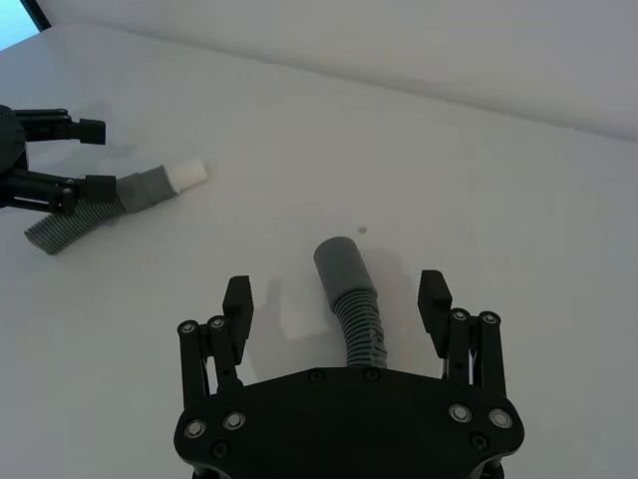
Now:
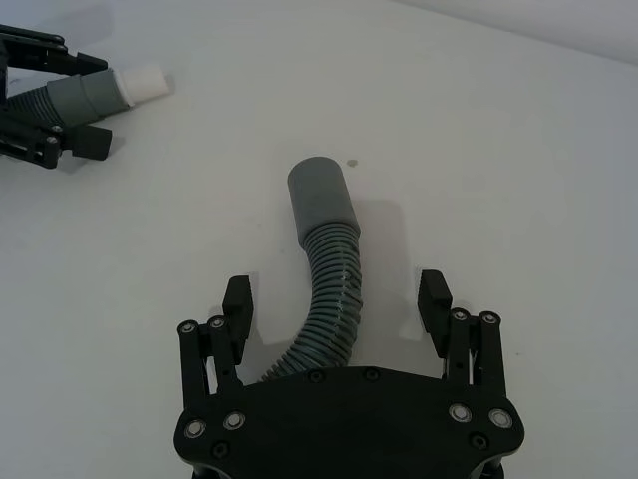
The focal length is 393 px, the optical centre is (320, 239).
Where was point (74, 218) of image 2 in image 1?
[138, 291]
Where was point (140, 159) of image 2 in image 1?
[188, 238]
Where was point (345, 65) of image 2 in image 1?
[352, 148]
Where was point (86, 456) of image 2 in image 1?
out of view
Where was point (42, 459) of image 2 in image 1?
out of view
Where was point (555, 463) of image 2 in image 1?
out of view
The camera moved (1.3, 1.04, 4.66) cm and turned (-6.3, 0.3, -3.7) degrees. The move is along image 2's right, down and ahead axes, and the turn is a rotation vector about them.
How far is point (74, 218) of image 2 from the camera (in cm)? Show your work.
In image 1: (138, 291)
Lens distortion: small
Without the rotation = (138, 291) rotated by (6.3, -0.3, 3.7) degrees = (135, 236)
Shift in x = 135 − 74 = 61 px
Pixels from centre = 135 − 320 = -185 px
Depth = (focal length × move right − pixels from centre × move ahead) / shift = (393 × 1.3 − (-185) × 4.66) / 61 = (510.9 − (-862.1)) / 61 = 1373 / 61 = 22.5 cm
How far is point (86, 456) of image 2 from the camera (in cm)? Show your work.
In image 1: out of view, so can't triangulate
Depth by eye ≈ 15.9 cm
